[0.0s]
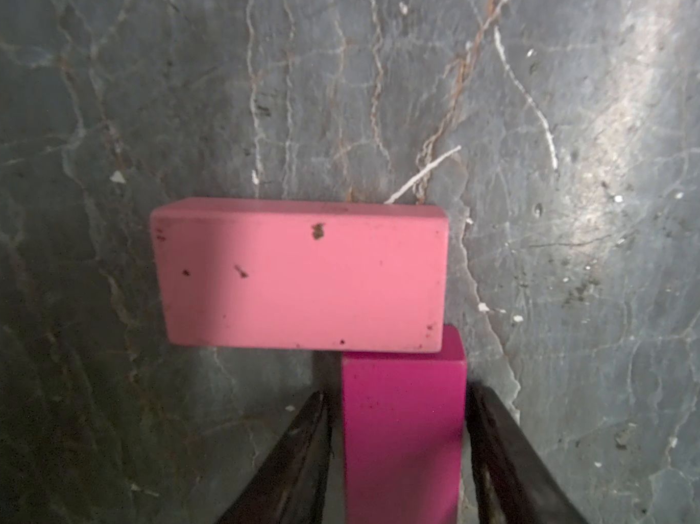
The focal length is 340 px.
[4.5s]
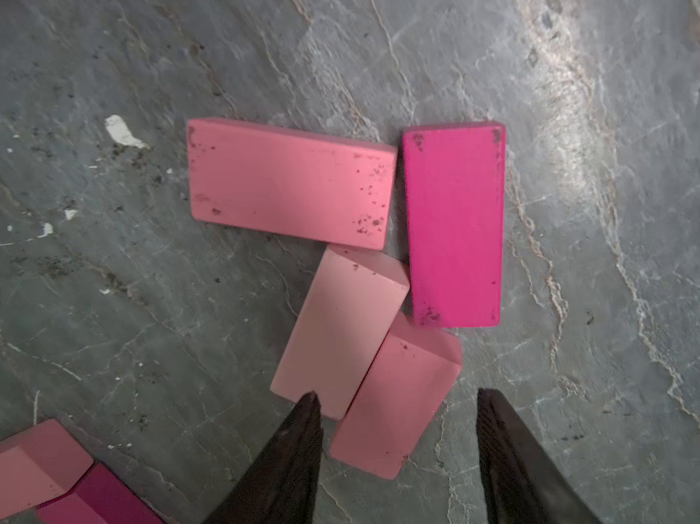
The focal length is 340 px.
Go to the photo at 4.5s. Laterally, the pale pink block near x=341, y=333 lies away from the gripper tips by 0.021 m to the left.
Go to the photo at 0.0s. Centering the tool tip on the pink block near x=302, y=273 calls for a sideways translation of 0.020 m to the left.
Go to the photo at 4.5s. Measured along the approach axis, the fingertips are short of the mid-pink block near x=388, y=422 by 0.022 m.
